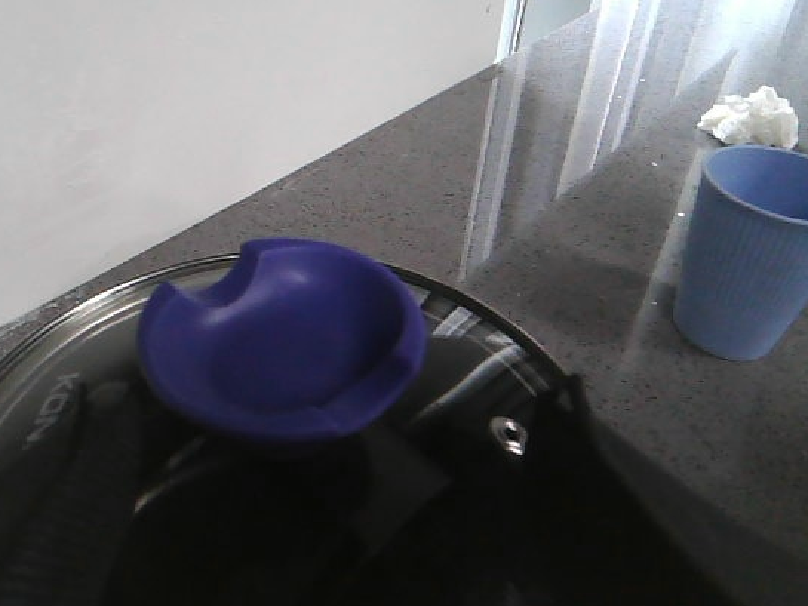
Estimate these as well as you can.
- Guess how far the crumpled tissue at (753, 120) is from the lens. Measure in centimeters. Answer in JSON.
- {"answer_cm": 62.1}
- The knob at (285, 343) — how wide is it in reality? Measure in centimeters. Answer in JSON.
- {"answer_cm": 6.3}
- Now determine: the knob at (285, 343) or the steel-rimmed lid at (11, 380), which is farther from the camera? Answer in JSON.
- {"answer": "steel-rimmed lid"}
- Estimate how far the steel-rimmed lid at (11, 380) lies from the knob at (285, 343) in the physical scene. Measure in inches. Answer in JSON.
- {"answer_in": 3.8}
